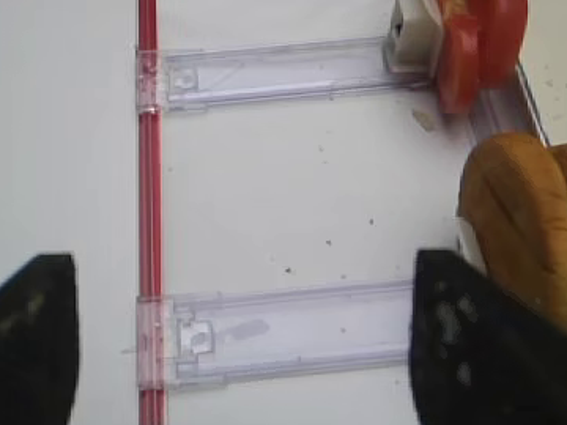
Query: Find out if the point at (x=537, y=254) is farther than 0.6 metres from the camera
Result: no
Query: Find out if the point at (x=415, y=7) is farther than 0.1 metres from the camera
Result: yes
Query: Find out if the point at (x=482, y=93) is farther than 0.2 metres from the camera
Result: yes
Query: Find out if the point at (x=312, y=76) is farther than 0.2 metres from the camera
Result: yes
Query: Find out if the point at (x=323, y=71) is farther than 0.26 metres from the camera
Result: yes
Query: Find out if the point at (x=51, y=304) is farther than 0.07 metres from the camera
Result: yes
